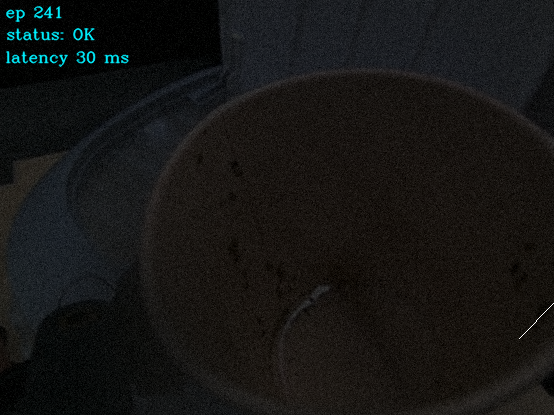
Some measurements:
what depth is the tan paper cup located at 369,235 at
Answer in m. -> approx. 0.147 metres
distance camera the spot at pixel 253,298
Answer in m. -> approx. 0.133 metres
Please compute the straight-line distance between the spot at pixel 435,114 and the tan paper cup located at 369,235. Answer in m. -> approx. 0.065 metres
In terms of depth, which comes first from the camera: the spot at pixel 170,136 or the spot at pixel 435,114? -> the spot at pixel 435,114
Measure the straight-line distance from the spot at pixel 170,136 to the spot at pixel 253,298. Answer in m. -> approx. 0.154 metres
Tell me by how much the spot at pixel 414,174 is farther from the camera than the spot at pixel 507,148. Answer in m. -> approx. 0.030 metres
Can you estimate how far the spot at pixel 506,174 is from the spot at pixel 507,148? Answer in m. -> approx. 0.006 metres
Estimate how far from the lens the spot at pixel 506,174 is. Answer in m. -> approx. 0.083 metres
